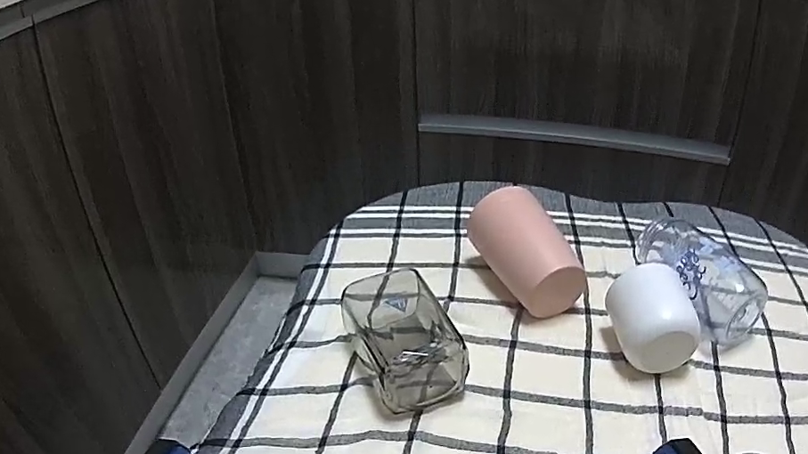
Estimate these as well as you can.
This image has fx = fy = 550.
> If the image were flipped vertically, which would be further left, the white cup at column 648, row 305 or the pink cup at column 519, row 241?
the pink cup
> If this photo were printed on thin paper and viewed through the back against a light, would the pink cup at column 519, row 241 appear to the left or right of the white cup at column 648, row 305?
right
